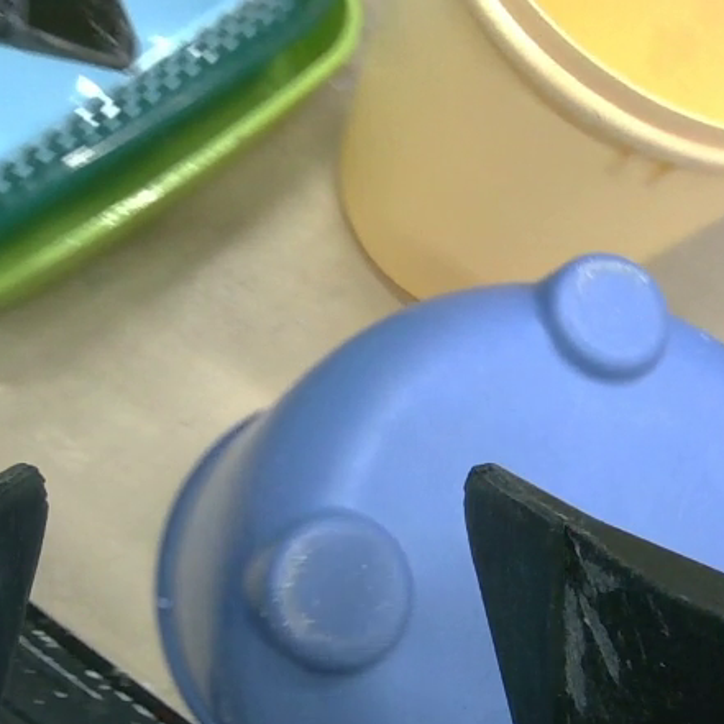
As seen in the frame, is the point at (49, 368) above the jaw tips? yes
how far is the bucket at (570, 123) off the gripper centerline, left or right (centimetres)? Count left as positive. -12.2
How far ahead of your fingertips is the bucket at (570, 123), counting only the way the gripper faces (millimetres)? 178
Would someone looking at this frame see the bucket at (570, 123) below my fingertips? no
